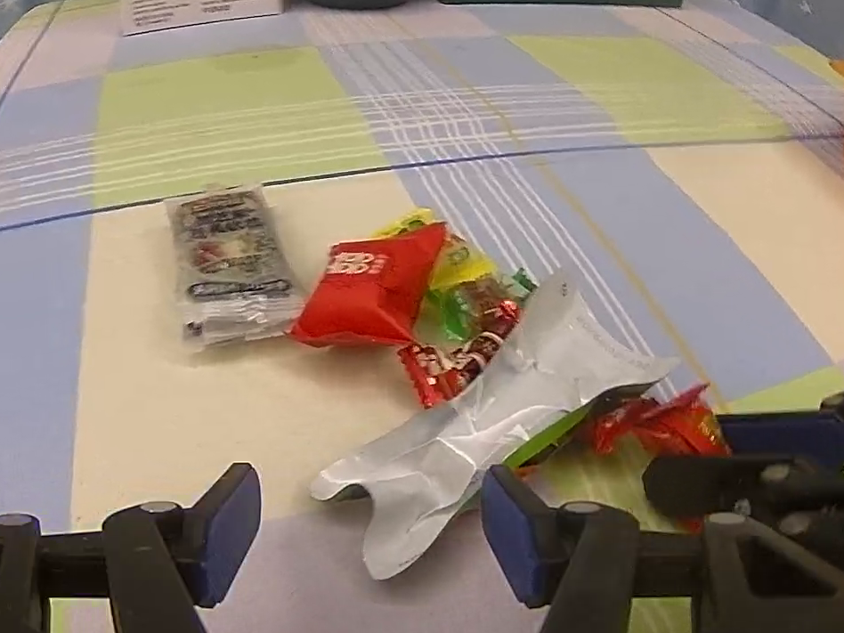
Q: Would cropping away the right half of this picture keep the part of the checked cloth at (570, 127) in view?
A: no
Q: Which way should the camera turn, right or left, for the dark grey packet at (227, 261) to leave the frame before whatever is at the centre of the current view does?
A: right
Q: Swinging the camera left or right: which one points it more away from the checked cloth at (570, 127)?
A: left
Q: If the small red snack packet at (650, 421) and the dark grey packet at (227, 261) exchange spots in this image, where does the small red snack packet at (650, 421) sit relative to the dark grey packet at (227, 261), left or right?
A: left
